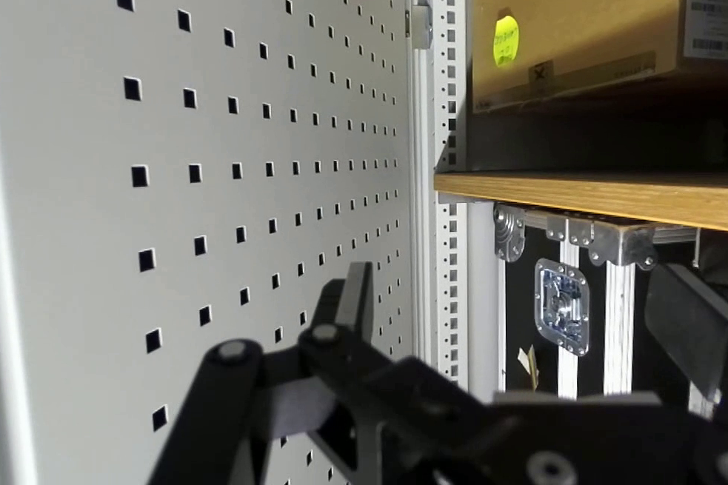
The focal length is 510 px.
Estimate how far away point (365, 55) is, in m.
0.52
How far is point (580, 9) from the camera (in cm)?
49.9
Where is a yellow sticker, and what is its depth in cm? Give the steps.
Location: (506, 27)
Opposite edges: (506, 15), (506, 64)
Apparent span = 64 - 15 = 49 px
True span ~ 5.9 cm
Distance = focal length * true span / apparent span = 510 * 5.9 / 49 = 61.4 cm
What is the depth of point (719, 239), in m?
0.44
